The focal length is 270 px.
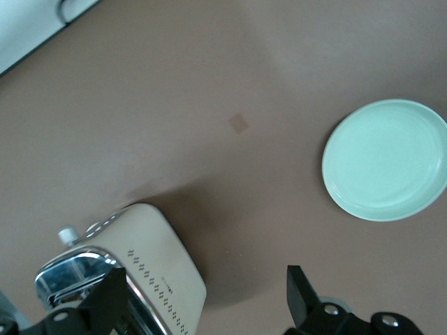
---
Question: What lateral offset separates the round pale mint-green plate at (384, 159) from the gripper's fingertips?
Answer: In the left-right direction, the round pale mint-green plate at (384, 159) is displaced from the claw by 0.274 m to the right.

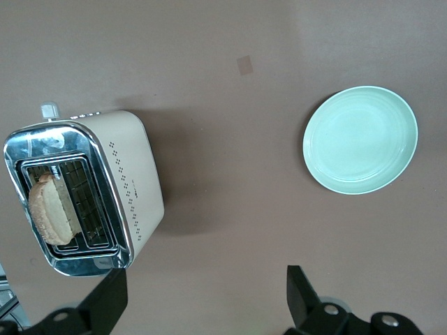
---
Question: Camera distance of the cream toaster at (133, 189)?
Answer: In camera coordinates, the cream toaster at (133, 189) has a depth of 0.438 m.

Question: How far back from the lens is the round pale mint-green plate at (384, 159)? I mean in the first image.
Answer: Seen from the camera, the round pale mint-green plate at (384, 159) lies at a depth of 0.445 m.

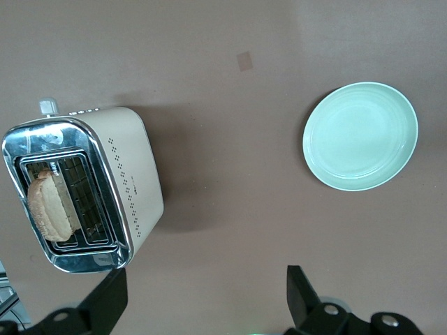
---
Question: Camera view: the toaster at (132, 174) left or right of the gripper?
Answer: In this image, the toaster at (132, 174) sits on the gripper's left.

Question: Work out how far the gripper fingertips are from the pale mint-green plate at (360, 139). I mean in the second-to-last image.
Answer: The straight-line distance between the gripper tips and the pale mint-green plate at (360, 139) is 0.442 m.

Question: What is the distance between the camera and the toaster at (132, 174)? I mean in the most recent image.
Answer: From where the picture was taken, the toaster at (132, 174) is about 0.441 m away.

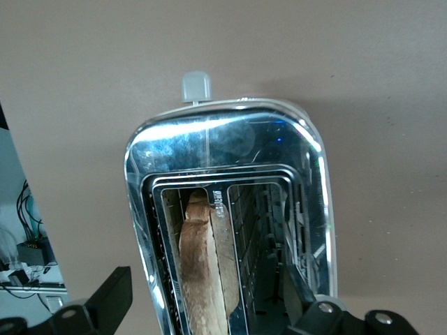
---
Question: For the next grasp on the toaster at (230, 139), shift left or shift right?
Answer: To bring the tool in line with the toaster at (230, 139), nudge it right.

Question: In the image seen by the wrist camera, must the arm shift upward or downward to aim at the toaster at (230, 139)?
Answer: From the wrist cam's viewpoint, getting the tool on the toaster at (230, 139) means going up.

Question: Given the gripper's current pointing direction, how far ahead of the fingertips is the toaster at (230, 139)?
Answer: The fingertips would draw level with the toaster at (230, 139) after a forward move of 0.021 m.

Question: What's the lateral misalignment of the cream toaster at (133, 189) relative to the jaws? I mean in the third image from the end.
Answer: Lining my fingers up with the cream toaster at (133, 189) takes a sideways move of 0.139 m to the left.

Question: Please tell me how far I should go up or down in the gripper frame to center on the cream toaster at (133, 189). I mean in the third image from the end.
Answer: The up/down move of the end effector in its own frame that lines it up with the cream toaster at (133, 189) is 0.007 m up.

